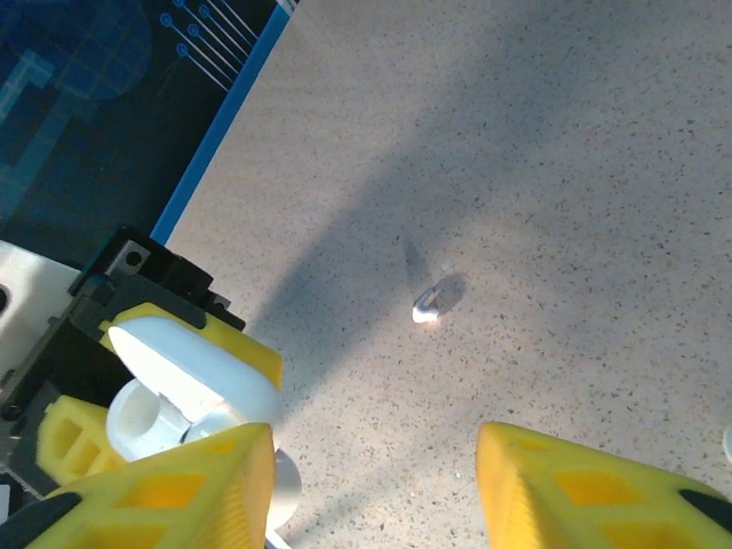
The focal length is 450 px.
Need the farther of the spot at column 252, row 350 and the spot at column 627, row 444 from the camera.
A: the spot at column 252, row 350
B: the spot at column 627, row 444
B: the spot at column 627, row 444
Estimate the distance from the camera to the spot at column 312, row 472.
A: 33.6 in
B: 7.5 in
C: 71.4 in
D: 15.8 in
D: 15.8 in
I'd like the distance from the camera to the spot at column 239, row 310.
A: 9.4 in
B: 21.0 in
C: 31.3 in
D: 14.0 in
B: 21.0 in
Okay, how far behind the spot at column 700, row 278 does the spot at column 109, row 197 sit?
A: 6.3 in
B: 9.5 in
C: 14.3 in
C: 14.3 in
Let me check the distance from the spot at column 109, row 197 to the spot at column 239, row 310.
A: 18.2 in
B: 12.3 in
B: 12.3 in
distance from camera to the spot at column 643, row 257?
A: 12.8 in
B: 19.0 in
A: 12.8 in
